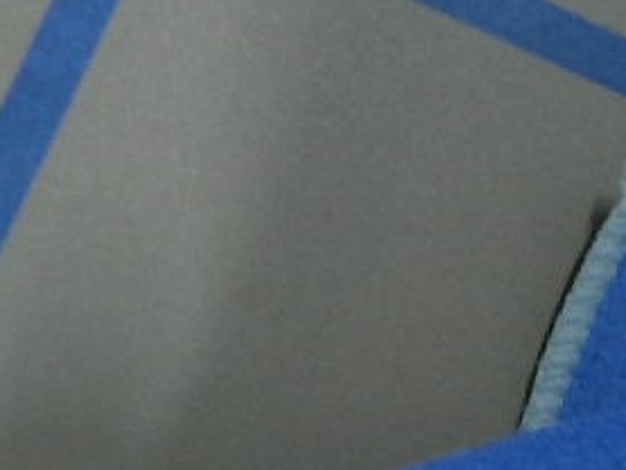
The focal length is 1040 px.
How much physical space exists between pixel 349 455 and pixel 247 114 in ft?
0.200

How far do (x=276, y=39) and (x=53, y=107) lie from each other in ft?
0.130

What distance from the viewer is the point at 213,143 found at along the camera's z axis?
0.178m

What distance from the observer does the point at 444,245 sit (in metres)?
0.183

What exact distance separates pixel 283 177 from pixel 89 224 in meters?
0.034

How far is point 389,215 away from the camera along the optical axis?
0.182 meters

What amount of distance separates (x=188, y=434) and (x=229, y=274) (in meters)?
0.028

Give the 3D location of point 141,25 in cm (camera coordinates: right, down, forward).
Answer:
(-2.9, -3.6, 17.7)

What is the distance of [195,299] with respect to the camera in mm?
177

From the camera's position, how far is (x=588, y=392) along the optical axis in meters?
0.183

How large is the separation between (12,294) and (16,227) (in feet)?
0.037

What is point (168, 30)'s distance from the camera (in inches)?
6.99

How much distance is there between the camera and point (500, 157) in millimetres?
185

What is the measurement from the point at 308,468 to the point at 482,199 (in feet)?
0.182

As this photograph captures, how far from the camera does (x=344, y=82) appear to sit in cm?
18.1

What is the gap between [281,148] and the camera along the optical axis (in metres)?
0.180

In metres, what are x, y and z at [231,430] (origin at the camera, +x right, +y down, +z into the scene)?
(-0.014, 0.033, 0.178)

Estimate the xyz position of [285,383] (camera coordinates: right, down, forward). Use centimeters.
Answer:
(-0.5, 2.5, 17.9)
